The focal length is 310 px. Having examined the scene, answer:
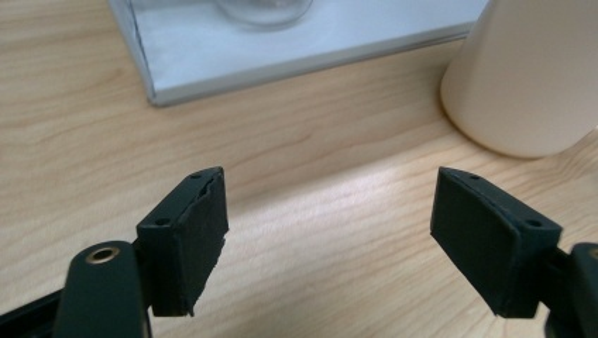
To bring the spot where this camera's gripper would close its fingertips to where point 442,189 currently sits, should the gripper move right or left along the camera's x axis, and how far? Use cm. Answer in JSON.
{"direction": "right", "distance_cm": 3.1}

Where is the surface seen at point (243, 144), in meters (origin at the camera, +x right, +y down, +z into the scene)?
(-0.031, -0.014, 0.172)

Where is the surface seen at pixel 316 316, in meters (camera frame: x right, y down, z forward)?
(0.007, 0.061, 0.126)

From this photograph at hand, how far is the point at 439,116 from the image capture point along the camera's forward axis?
0.644 ft

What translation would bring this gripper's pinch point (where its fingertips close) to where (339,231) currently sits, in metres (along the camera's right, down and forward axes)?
(0.010, 0.023, 0.034)

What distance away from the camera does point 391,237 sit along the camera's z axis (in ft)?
0.485

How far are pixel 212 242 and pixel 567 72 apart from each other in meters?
0.169

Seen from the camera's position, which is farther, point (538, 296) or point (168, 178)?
point (168, 178)

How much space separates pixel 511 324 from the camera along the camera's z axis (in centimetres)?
12.6

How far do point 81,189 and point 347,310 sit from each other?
0.139 m

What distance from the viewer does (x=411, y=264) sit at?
0.463ft

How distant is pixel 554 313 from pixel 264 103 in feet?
0.540

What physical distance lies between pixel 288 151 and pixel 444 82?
0.375ft

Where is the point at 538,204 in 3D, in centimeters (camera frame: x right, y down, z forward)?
(12.9, 1.9, 16.4)

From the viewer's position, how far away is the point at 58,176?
0.152m

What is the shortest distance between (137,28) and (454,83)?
20.7cm

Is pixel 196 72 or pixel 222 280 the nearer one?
pixel 222 280

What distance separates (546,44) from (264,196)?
0.486ft

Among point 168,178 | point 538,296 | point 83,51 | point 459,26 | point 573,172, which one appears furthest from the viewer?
point 459,26

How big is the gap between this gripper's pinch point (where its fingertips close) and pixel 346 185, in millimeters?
51

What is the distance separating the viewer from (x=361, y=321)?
0.414ft

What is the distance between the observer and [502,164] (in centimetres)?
17.8

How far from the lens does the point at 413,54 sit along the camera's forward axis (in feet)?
0.757

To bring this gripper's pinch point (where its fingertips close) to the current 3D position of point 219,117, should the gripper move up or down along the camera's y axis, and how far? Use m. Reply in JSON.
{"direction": "up", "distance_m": 0.038}

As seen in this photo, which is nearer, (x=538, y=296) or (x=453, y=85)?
(x=538, y=296)

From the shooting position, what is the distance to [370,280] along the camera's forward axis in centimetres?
13.6

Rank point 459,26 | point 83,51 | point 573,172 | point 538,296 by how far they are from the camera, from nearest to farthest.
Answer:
point 538,296, point 573,172, point 83,51, point 459,26
